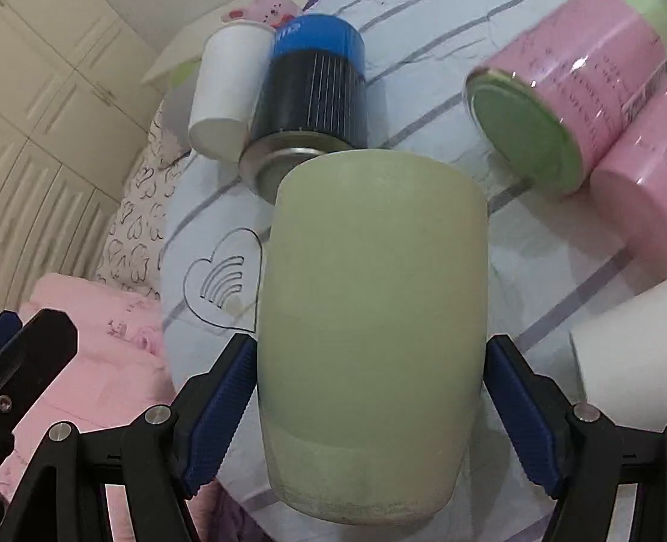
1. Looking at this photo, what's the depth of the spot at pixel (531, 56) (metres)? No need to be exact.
about 0.11 m
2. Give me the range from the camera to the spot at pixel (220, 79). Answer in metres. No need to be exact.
about 0.21 m
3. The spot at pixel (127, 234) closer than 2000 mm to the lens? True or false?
true
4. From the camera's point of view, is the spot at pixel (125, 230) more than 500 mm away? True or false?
true
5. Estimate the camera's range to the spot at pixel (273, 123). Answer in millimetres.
about 157 mm
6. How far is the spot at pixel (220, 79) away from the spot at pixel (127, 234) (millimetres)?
about 1123 mm
